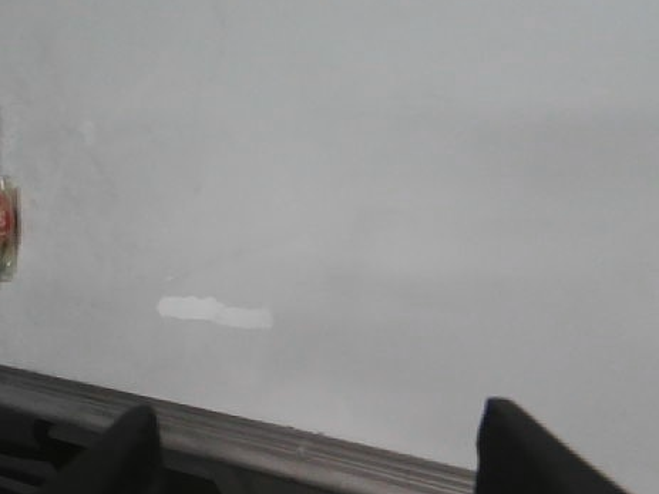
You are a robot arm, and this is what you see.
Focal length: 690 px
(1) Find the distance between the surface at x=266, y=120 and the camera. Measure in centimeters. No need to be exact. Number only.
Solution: 29
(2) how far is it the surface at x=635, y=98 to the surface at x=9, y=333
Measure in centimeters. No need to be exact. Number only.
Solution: 30
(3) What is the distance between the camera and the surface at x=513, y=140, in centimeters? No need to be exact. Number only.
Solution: 25
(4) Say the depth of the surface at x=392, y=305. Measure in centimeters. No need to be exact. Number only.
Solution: 27
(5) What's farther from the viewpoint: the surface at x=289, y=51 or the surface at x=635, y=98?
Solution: surface at x=289, y=51
